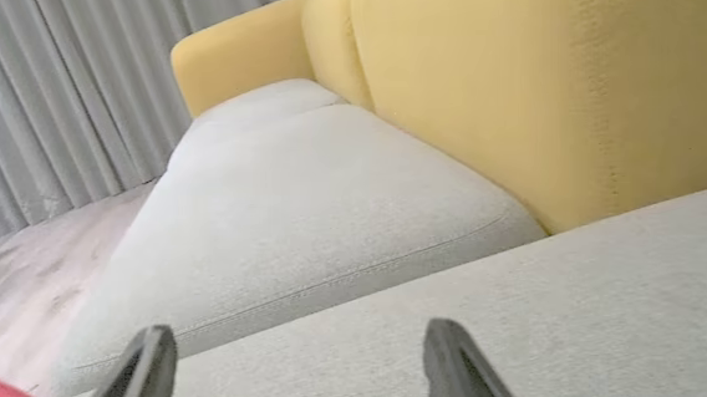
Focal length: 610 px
Question: Which is the far one, the point at column 157, row 218 or the point at column 342, row 26?
A: the point at column 157, row 218
B: the point at column 342, row 26
Answer: B: the point at column 342, row 26

Question: closest to cam between the point at column 706, row 360 and the point at column 448, row 65?
A: the point at column 706, row 360
B: the point at column 448, row 65
Answer: A: the point at column 706, row 360

Question: In this photo, does the point at column 14, row 214 lie less than 8 metres from the point the shot was taken from?
A: Yes
B: No
Answer: A: Yes

Question: So how far is the point at column 342, row 26 from the point at column 14, row 214?
A: 1.97 metres
B: 2.89 metres
Answer: B: 2.89 metres

Question: Between the point at column 98, row 23 and the point at column 448, row 65, how far is it?
A: 3.17 metres
B: 1.65 metres
C: 0.85 metres
Answer: A: 3.17 metres

Question: Could you estimate how far the point at column 98, row 23 is from the camera?
A: 7.00 metres
B: 3.53 metres
Answer: B: 3.53 metres

Question: How far away from the viewer does the point at column 127, row 74 sit?
A: 21.93 metres
B: 12.02 metres
C: 6.59 metres
D: 3.62 metres
Answer: D: 3.62 metres

Question: Taking depth into account, what's the distance between the point at column 157, row 218 and the point at column 127, row 74?
A: 2.90 metres
B: 1.50 metres
Answer: A: 2.90 metres

